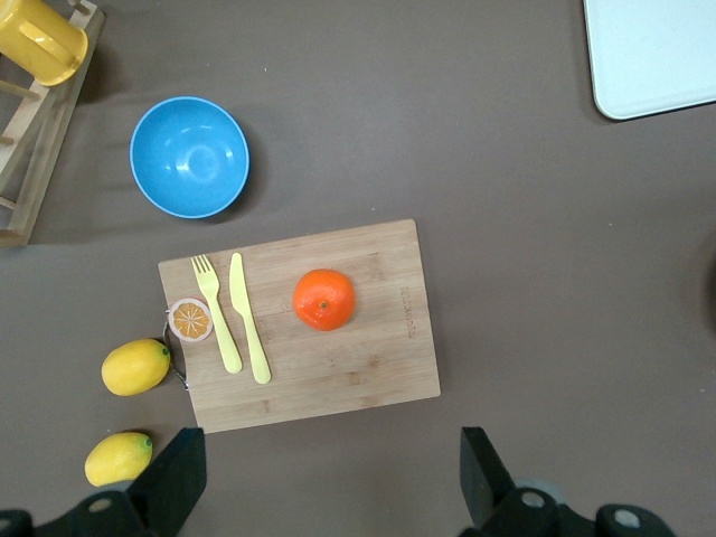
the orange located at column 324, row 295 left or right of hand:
Left
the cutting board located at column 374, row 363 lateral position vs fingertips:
Right: 1 in
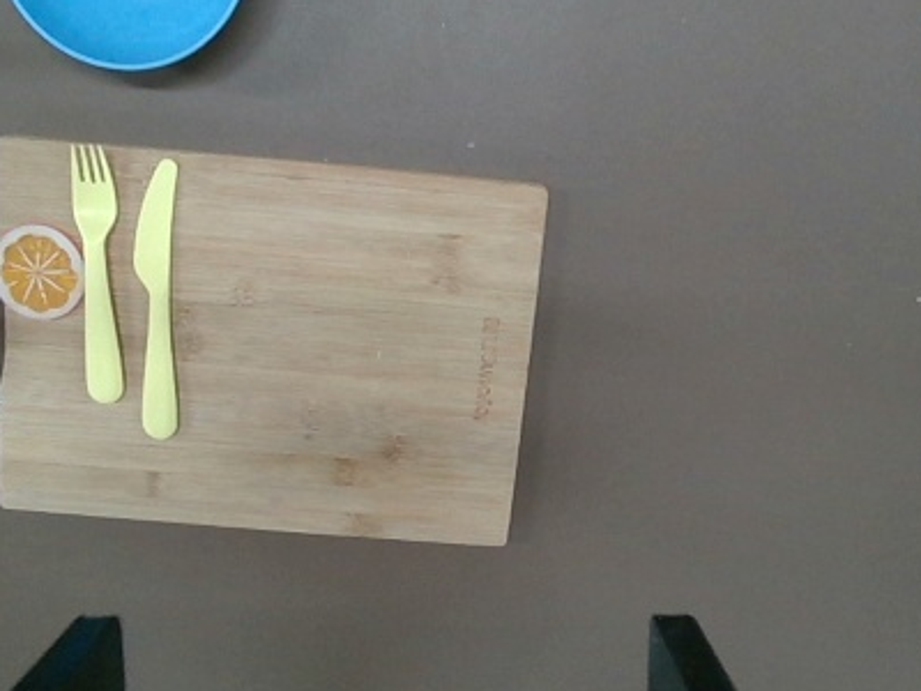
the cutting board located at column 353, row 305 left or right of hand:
Left
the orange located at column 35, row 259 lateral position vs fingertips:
Left: 9 in
